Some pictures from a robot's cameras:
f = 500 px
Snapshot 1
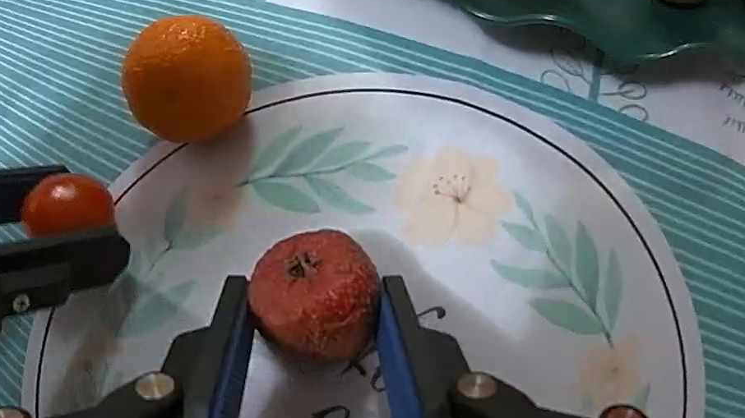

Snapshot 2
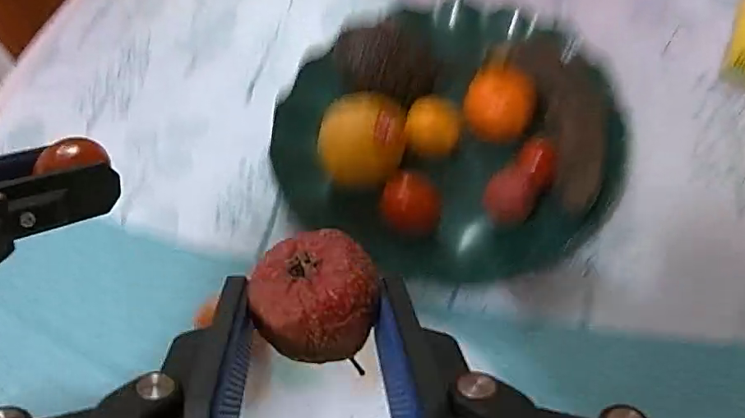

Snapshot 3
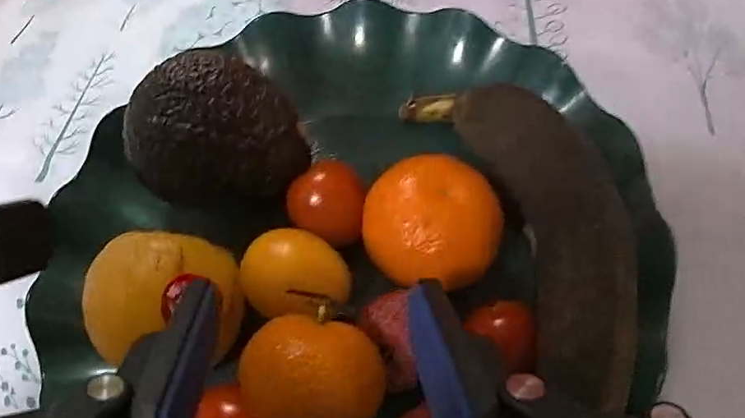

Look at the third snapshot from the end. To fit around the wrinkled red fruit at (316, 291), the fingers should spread 2.9 centimeters.
